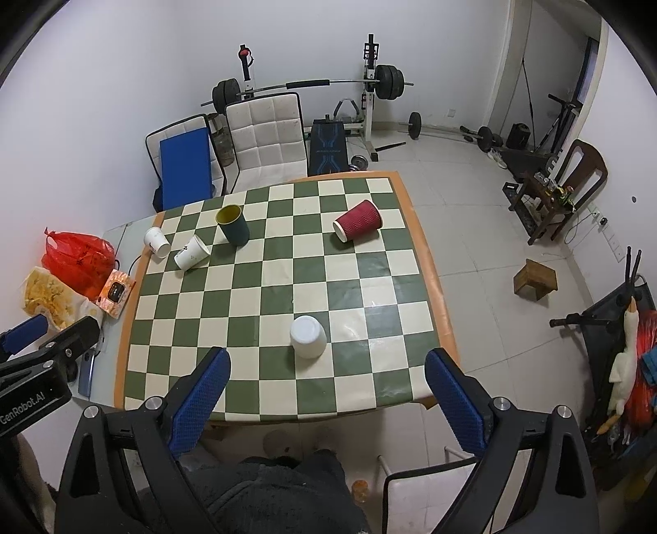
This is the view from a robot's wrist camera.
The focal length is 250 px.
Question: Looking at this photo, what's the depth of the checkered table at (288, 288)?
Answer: Roughly 65.2 centimeters.

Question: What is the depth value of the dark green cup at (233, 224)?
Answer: The depth is 63.8 centimeters.

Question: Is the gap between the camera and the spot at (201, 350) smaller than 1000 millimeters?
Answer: Yep

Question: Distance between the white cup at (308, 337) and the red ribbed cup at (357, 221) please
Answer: ~33.5 centimeters

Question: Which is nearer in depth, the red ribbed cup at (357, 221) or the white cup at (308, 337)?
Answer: The white cup sits closer.

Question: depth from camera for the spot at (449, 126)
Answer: Its depth is about 221.1 centimeters.

